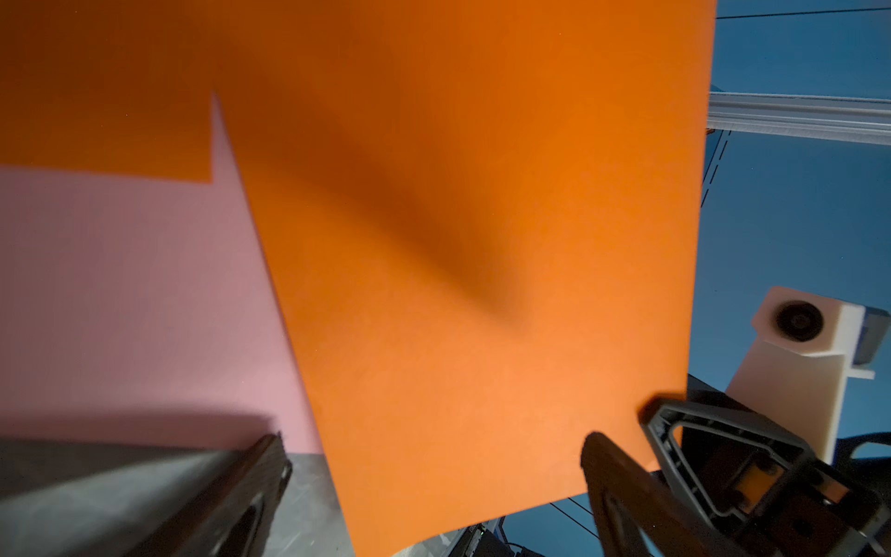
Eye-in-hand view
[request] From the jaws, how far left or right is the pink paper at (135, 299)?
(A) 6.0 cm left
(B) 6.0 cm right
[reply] A
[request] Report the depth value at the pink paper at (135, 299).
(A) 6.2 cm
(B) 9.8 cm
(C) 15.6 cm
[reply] A
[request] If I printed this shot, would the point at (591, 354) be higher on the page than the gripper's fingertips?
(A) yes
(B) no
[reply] A
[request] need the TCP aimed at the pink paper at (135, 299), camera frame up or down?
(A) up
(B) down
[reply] A
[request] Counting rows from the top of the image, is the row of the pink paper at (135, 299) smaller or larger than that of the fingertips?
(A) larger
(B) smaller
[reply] B
